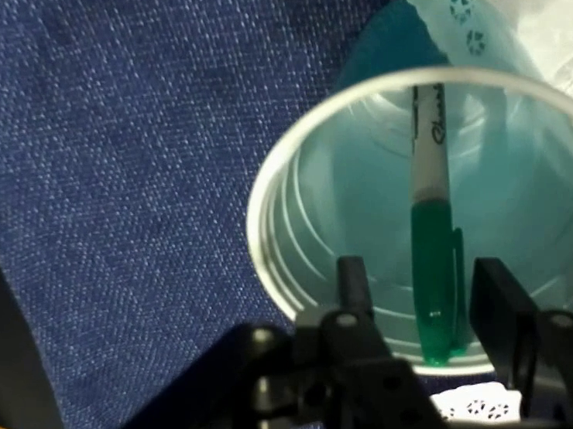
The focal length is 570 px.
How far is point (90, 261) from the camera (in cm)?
32.2
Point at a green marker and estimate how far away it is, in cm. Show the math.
Pixel: (433, 278)
Endpoints: (411, 225), (452, 224)
Size in the image = sqrt((452 - 411)**2 + (225 - 224)**2) = 41 px
Real size ~ 1.2 cm
Depth = focal length * real size / size in the image = 570 * 1.2 / 41 = 16.7 cm
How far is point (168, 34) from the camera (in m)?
0.242
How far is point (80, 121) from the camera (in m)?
0.270
